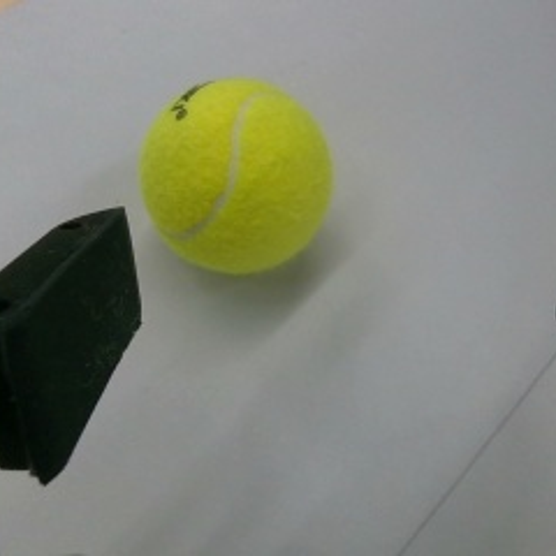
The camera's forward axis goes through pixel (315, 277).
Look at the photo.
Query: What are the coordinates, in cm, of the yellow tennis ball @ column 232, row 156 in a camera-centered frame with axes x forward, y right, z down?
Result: (14.5, -2.4, -3.5)
